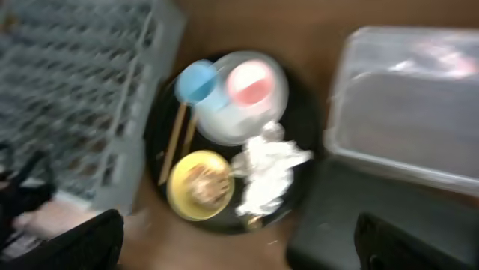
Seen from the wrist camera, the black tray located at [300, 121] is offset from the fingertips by 11.7 cm to the right.
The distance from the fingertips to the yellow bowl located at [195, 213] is 38.4 cm.
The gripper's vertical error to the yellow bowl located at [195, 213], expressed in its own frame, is 25.1 cm down.
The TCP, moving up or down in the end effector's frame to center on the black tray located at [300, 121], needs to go 9.7 cm down.
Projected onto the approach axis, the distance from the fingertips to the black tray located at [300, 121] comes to 35.7 cm.
